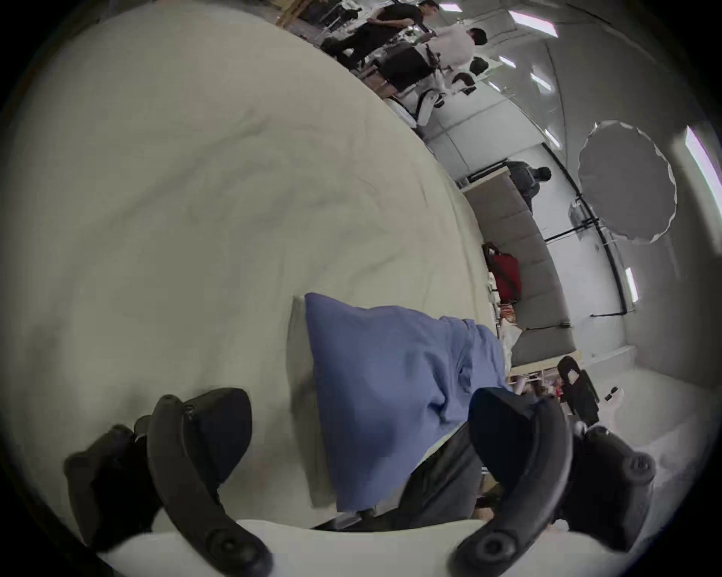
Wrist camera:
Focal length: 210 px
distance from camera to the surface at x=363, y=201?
23.3 cm
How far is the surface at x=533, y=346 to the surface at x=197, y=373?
117.6 cm
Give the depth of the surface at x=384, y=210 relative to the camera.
26.6 cm
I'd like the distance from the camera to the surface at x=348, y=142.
26.6 cm
